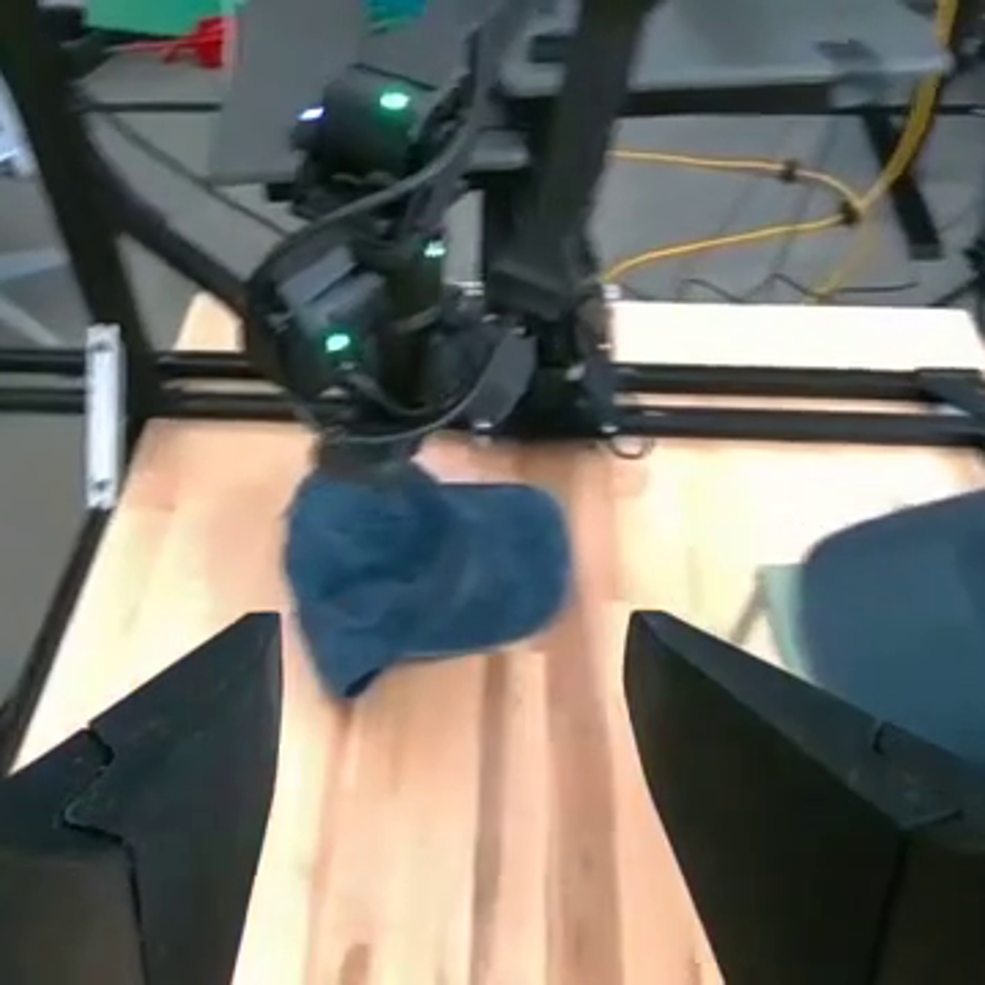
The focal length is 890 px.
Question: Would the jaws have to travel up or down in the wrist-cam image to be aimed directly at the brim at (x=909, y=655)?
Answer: To line up on the brim at (x=909, y=655), the camera view shows the gripper should go down.

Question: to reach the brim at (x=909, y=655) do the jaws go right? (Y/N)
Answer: Y

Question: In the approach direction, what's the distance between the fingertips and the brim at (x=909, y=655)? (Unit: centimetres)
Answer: Only counting the approach direction, the brim at (x=909, y=655) is forward of the fingertip plane by 26.7 cm.

